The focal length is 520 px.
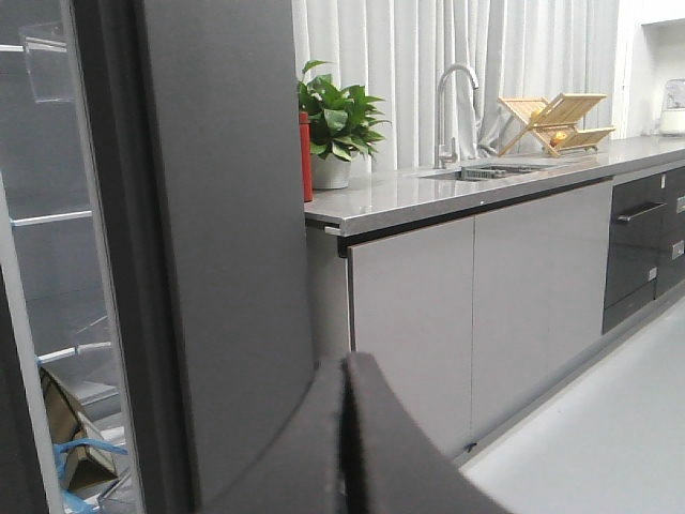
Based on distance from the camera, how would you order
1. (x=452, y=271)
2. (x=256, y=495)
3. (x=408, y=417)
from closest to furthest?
(x=256, y=495) → (x=408, y=417) → (x=452, y=271)

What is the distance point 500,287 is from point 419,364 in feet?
1.31

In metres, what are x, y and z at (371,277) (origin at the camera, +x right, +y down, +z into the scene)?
(0.056, 0.071, 1.165)

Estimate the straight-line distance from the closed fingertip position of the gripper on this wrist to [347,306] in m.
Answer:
1.00

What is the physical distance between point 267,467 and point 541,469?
182.3 cm

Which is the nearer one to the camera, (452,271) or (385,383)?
(385,383)

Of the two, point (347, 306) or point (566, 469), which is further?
point (566, 469)

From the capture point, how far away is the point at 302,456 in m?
0.07

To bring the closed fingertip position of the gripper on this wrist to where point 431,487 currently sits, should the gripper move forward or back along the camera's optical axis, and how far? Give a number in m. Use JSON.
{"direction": "back", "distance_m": 0.050}

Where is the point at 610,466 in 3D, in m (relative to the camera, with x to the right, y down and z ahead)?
(0.851, 0.711, 1.705)

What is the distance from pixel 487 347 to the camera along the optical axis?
1543 millimetres

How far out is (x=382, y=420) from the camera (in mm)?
85

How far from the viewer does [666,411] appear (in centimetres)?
197.9

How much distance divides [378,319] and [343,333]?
0.339ft

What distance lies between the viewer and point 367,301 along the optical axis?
1.17 m

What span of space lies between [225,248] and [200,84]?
23.3 cm

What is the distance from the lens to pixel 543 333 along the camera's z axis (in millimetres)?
1788

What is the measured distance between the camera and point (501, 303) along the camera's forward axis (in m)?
1.57

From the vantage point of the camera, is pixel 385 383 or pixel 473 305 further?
pixel 473 305

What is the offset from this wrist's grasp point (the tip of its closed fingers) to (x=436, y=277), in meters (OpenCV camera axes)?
(0.227, 0.050, 1.214)

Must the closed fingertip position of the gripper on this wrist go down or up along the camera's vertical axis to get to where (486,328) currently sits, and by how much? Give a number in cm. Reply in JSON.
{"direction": "down", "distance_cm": 20.7}

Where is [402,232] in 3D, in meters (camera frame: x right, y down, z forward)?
(0.132, -0.030, 1.226)

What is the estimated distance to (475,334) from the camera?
1494 mm

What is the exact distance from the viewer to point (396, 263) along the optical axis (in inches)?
47.92

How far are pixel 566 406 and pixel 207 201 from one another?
1671 mm

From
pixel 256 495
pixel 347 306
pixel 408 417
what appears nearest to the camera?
pixel 256 495

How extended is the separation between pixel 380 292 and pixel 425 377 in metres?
0.31
